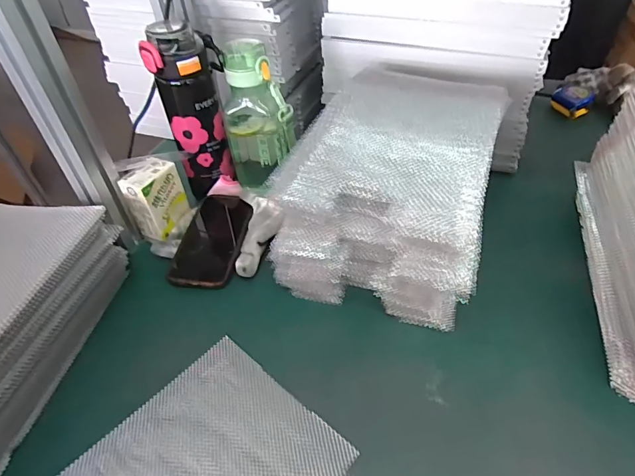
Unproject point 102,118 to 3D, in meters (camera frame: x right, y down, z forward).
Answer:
(-0.395, -0.221, 0.798)

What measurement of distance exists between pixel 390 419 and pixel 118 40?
75.8cm

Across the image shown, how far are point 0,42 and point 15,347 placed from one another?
11.57 inches

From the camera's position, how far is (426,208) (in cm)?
39.2

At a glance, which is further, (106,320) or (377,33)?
(377,33)

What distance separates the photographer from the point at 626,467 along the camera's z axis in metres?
0.36

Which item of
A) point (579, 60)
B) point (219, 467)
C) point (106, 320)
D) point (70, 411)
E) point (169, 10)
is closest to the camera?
point (219, 467)

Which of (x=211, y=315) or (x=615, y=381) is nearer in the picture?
(x=615, y=381)

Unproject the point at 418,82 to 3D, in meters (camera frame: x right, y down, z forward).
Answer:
(0.131, -0.200, 0.530)

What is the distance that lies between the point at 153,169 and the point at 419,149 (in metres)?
0.35

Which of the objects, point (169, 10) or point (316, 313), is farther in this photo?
point (169, 10)

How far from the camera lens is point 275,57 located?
25.26 inches

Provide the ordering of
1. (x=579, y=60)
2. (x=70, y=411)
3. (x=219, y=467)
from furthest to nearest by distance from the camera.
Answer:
(x=579, y=60), (x=70, y=411), (x=219, y=467)

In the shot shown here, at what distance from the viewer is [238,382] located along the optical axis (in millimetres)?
445

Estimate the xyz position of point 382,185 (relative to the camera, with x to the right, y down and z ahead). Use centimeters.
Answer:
(6.7, -5.3, 41.9)

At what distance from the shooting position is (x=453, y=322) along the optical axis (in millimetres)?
484

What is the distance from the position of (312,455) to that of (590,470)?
25.5 centimetres

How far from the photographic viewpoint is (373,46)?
656mm

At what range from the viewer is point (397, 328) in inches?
19.06

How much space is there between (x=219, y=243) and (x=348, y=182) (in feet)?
1.25

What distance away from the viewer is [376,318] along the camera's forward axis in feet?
1.64

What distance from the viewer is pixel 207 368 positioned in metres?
0.46

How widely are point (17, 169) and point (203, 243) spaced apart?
1.39 metres
